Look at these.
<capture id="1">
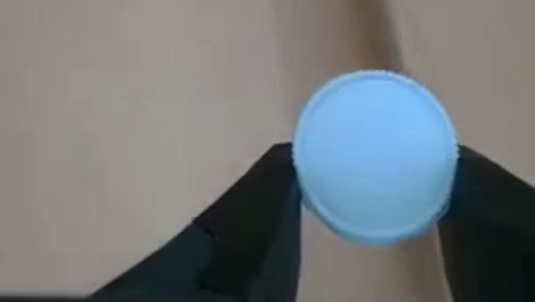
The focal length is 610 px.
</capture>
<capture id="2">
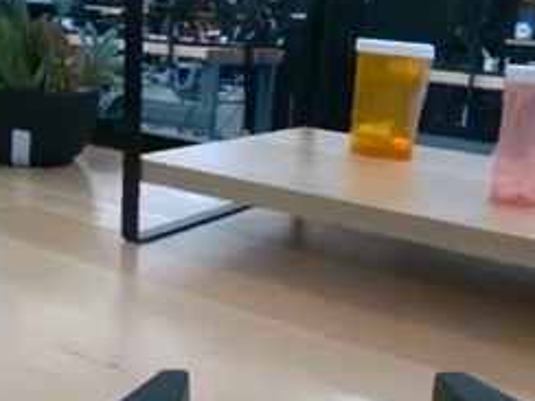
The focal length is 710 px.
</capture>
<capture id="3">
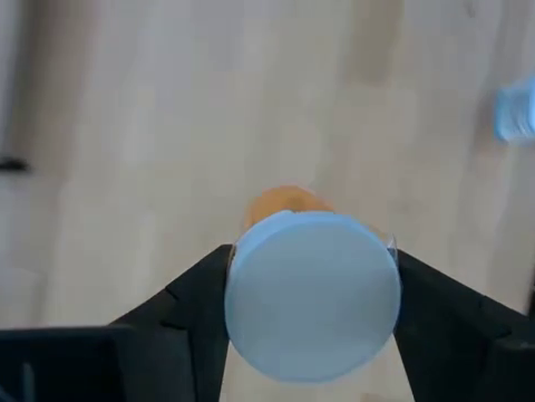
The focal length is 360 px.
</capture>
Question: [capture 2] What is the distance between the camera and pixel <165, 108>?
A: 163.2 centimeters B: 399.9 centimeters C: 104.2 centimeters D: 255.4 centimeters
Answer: B

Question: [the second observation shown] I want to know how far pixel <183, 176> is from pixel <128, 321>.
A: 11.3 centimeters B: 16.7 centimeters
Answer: A

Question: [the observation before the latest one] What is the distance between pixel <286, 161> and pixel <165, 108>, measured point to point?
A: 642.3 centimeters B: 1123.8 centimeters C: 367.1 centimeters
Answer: C

